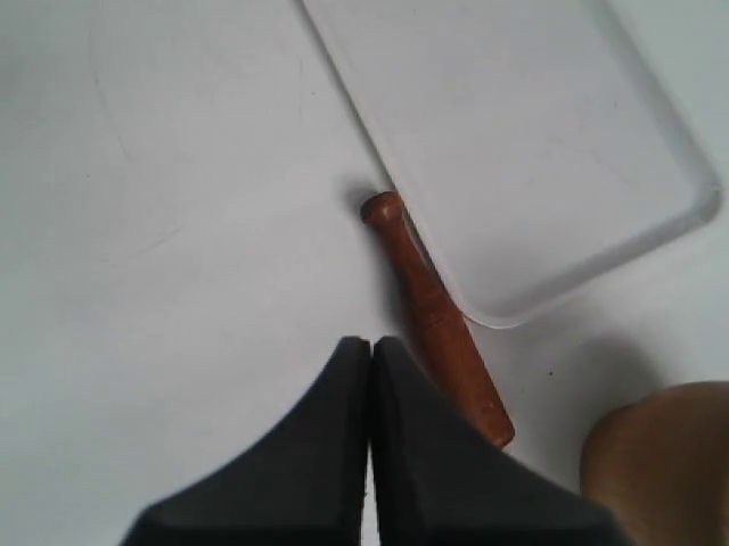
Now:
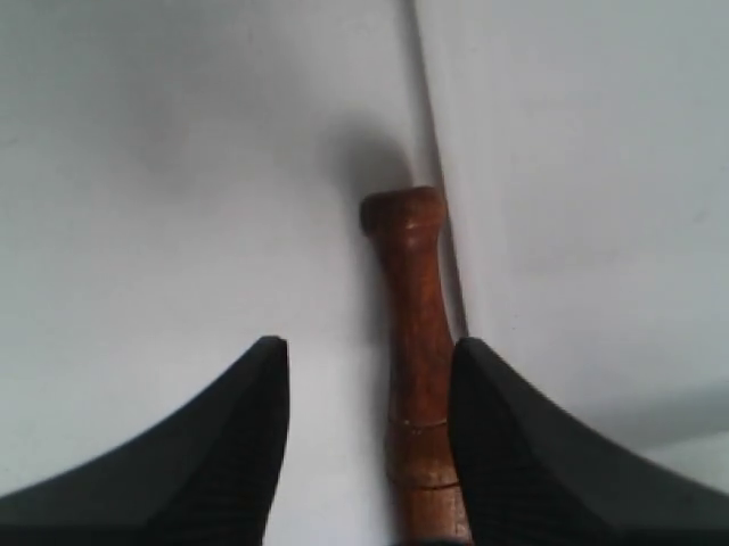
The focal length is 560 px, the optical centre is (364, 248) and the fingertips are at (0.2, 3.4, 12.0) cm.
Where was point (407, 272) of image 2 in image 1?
[390, 231]
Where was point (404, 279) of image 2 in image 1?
[390, 235]
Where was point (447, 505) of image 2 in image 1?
[443, 334]
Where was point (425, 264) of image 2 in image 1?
[398, 225]
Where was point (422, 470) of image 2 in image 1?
[426, 321]
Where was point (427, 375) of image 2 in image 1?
[415, 276]
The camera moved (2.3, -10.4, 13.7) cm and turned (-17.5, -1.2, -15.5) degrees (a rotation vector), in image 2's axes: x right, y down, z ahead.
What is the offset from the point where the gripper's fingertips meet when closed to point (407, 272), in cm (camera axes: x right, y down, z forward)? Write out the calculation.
In image 1: (390, 231)
Lens distortion: small
With the camera's turn undone = (390, 231) rotated by (17.5, 1.2, 15.5) degrees = (431, 65)
Shift in y = 65 − 272 = -207 px
Pixels from centre = 65 − 248 = -183 px
Depth = (focal length × move down − pixels from centre × move ahead) ÷ shift = (560 × (-10.4) − (-183) × 13.7) ÷ (-207) = (-5824 − (-2507.1)) ÷ (-207) = -3316.9 ÷ (-207) = 16.0 cm
Right of the camera = (x − centre x) × depth ÷ focal length = (407 − 364) × 16.0 ÷ 560 = 1.2 cm
Down from the camera = (y − centre y) × depth ÷ focal length = (272 − 248) × 16.0 ÷ 560 = 0.7 cm
From the fingertips = (right, down, depth) − fingertips = (1.2, 0.7, 16.0) − (0.2, 3.4, 12.0) = (1.0, -2.7, 4.0) cm
Would closing now pinch that exact spot? no
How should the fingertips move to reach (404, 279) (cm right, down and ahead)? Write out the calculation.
In image 1: (390, 235)
Lens distortion: small
With the camera's turn undone = (390, 235) rotated by (17.5, 1.2, 15.5) degrees = (430, 69)
Shift in y = 69 − 279 = -210 px
Pixels from centre = 69 − 248 = -179 px
Depth = (focal length × move down − pixels from centre × move ahead) ÷ shift = (560 × (-10.4) − (-179) × 13.7) ÷ (-210) = (-5824 − (-2452.3)) ÷ (-210) = -3371.7 ÷ (-210) = 16.1 cm
Right of the camera = (x − centre x) × depth ÷ focal length = (404 − 364) × 16.1 ÷ 560 = 1.1 cm
Down from the camera = (y − centre y) × depth ÷ focal length = (279 − 248) × 16.1 ÷ 560 = 0.9 cm
From the fingertips = (right, down, depth) − fingertips = (1.1, 0.9, 16.1) − (0.2, 3.4, 12.0) = (0.9, -2.5, 4.1) cm
Would closing now pinch that exact spot? no
